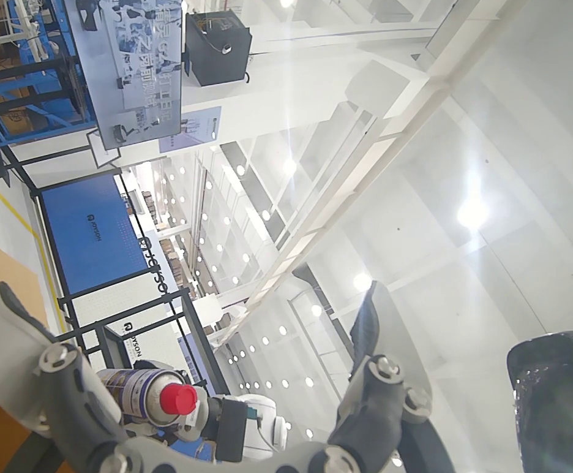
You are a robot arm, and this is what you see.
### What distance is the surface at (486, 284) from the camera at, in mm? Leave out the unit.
4579

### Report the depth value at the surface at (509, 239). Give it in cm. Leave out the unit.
446

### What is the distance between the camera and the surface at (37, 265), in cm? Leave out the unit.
247

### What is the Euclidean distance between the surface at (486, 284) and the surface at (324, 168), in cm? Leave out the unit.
298

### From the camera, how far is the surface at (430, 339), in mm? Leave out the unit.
5048

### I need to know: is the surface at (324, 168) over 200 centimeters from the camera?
yes

